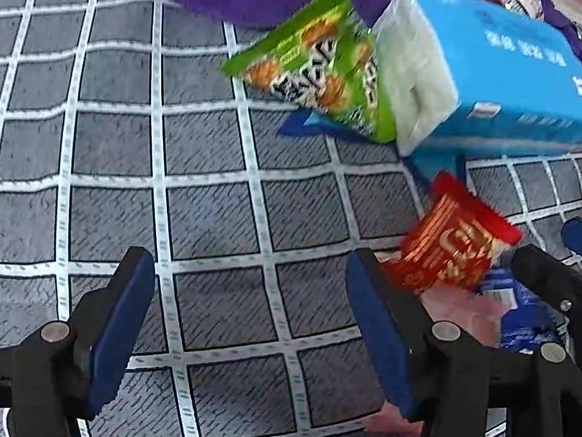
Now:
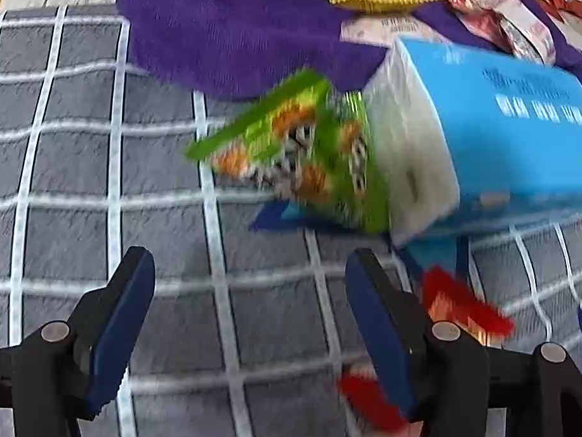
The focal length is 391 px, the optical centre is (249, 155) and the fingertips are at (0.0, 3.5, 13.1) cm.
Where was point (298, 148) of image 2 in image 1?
[322, 59]
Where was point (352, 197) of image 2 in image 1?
[366, 108]
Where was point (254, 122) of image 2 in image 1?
[285, 38]
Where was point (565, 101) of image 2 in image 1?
[549, 47]
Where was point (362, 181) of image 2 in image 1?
[373, 96]
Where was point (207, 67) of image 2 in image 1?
[236, 2]
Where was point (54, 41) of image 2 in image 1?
out of view
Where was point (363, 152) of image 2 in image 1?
[374, 73]
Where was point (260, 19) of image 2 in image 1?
out of view
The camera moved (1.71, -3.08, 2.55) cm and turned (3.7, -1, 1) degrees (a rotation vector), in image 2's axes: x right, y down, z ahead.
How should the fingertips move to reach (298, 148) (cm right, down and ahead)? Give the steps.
Same point in image 1: (322, 59)
Lens distortion: small
Corrected for the turn = (322, 59) rotated by (-3.7, 1, -1) degrees = (327, 84)
Disparity in y = 84 - 148 = -64 px
Pixels from centre = 84 - 155 = -71 px
Depth = (focal length * move down - pixels from centre * move ahead) / disparity = (391 * (-3.08) - (-71) * 2.55) / (-64) = (-1204.28 - (-181.05)) / (-64) = -1023.23 / (-64) = 16.0 cm
Right of the camera = (x - centre x) * depth / focal length = (298 - 249) * 16.0 / 391 = 2.0 cm
Down from the camera = (y - centre y) * depth / focal length = (148 - 155) * 16.0 / 391 = -0.3 cm
From the fingertips = (right, down, depth) - fingertips = (2.0, -0.3, 16.0) - (0.0, 3.5, 13.1) = (2.0, -3.8, 2.9) cm
Would the fingertips close on that exact spot? no
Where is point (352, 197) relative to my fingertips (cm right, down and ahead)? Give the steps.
Same point in image 1: (366, 108)
Lens distortion: small
Corrected for the turn = (366, 108) rotated by (-3.7, 1, -1) degrees = (372, 131)
Disparity in y = 131 - 197 = -66 px
Pixels from centre = 131 - 155 = -24 px
Depth = (focal length * move down - pixels from centre * move ahead) / disparity = (391 * (-3.08) - (-24) * 2.55) / (-66) = (-1204.28 - (-61.2)) / (-66) = -1143.08 / (-66) = 17.3 cm
Right of the camera = (x - centre x) * depth / focal length = (352 - 249) * 17.3 / 391 = 4.6 cm
Down from the camera = (y - centre y) * depth / focal length = (197 - 155) * 17.3 / 391 = 1.9 cm
From the fingertips = (right, down, depth) - fingertips = (4.6, 1.9, 17.3) - (0.0, 3.5, 13.1) = (4.6, -1.6, 4.2) cm
Would the fingertips close on that exact spot? no
